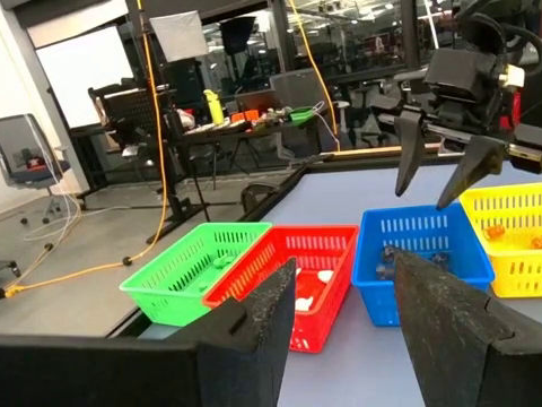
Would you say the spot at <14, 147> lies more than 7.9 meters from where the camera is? Nope.
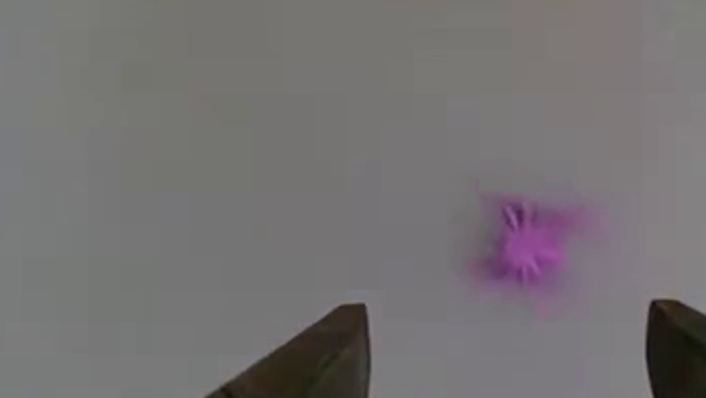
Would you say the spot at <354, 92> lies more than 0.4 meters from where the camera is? Nope.
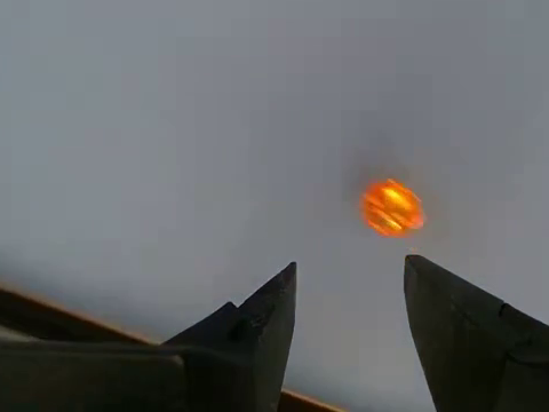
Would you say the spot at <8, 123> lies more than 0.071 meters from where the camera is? Yep.
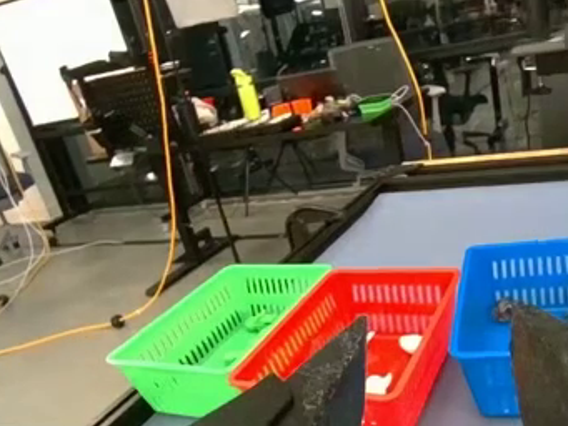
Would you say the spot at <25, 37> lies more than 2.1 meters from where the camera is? Yep.
